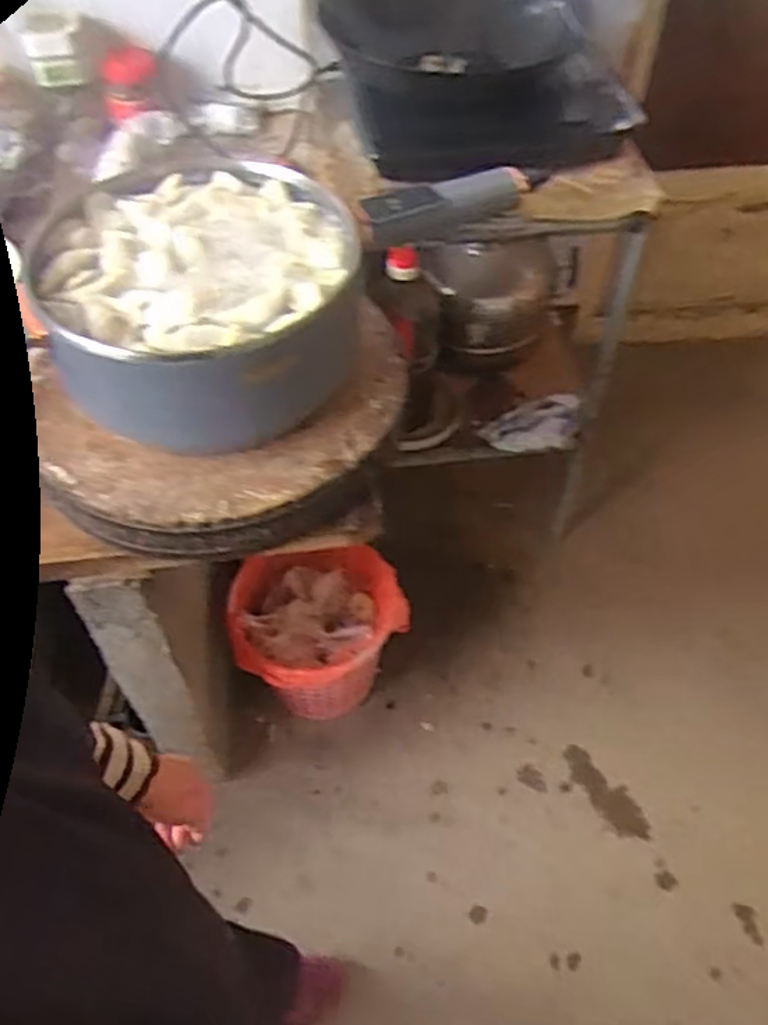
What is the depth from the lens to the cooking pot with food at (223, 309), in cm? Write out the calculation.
Opposite edges: (69, 198), (508, 210)
Actual size across the line of sight ≈ 39.3 cm
Apparent size = √((508 - 69)² + (210 - 198)²) = 439 px
Focal length ≈ 820 px
Depth = focal length × actual size / apparent size = 820 × 39.3 / 439 = 73.4 cm
